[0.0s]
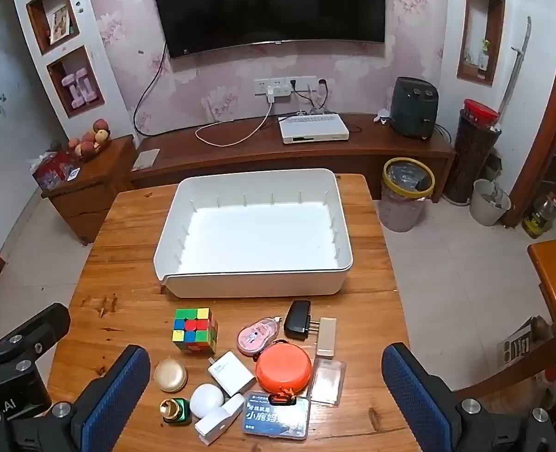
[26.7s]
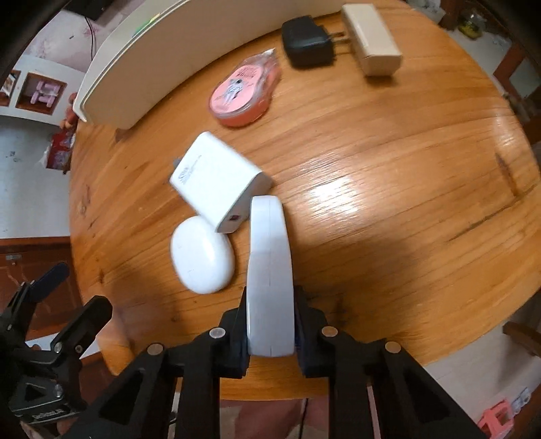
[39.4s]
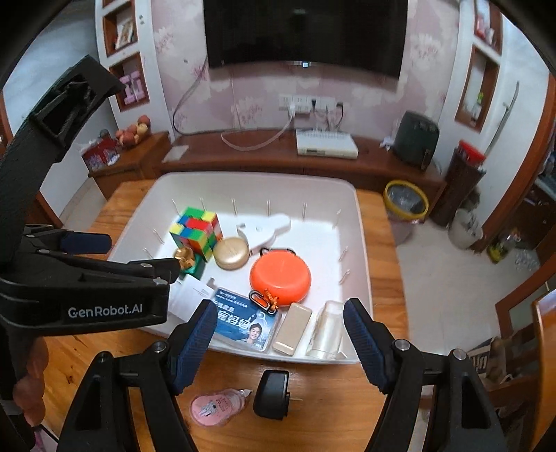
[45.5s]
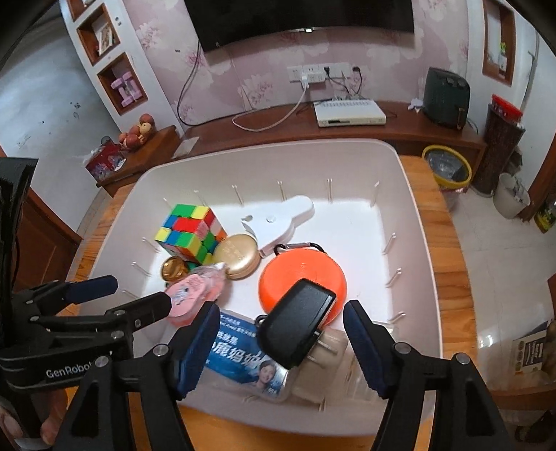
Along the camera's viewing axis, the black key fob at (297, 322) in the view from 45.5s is 13 centimetres out.
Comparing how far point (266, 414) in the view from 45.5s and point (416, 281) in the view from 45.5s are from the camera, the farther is point (416, 281) in the view from 45.5s.
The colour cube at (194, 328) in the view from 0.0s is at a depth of 37 centimetres.
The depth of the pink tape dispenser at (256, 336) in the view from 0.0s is 40 centimetres.
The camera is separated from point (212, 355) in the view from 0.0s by 40 centimetres.
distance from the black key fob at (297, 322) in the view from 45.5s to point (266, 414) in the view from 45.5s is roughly 7 centimetres
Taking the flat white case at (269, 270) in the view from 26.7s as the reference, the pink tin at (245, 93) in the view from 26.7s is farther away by 3 centimetres.
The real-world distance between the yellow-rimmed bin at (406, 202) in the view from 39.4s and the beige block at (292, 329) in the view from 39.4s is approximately 103 centimetres.
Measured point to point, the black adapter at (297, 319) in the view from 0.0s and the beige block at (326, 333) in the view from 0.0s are 5 centimetres apart.
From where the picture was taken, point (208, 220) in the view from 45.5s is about 23 centimetres away.
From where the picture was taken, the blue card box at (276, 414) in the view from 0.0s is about 30 centimetres away.
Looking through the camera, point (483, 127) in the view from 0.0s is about 110 centimetres away.
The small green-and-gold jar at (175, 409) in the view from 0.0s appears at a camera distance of 31 centimetres.
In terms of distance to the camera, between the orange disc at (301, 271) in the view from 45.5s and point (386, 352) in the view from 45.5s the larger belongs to the orange disc at (301, 271) in the view from 45.5s.
